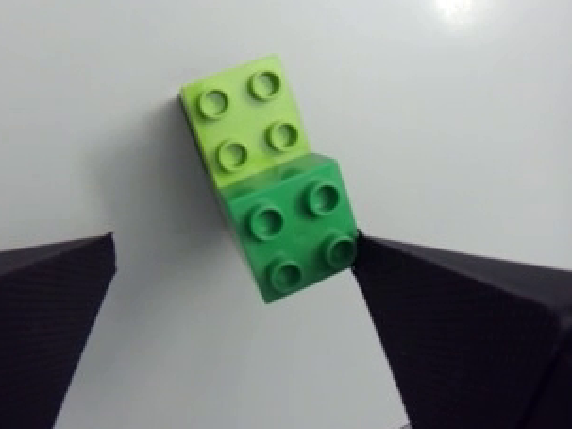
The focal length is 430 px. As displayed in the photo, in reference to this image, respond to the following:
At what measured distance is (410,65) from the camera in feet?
0.616

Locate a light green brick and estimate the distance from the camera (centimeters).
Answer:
(250, 120), 12.2 centimeters

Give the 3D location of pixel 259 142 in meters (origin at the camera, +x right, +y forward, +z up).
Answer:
(-0.008, 0.124, 0.021)

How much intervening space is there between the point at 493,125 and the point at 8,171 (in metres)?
0.241

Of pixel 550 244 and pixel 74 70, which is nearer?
pixel 74 70

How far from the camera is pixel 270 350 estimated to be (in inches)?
8.33

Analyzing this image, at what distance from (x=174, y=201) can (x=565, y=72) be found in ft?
0.759

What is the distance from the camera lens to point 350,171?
19.5 cm

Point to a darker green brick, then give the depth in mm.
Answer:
(295, 222), 111 mm

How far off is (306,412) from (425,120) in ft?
0.552

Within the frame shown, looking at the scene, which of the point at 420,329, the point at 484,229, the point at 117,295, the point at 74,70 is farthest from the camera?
the point at 484,229

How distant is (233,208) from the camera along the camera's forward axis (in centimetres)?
10.7

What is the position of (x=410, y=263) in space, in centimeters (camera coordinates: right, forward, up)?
(2.8, 9.5, -1.2)

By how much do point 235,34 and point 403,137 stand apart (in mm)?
91

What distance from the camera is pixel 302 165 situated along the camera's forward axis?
0.379 ft

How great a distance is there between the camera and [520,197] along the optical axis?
21.9 centimetres

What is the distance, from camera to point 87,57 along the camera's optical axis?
16.0 centimetres

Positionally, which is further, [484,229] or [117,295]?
[484,229]

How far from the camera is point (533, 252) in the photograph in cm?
23.1
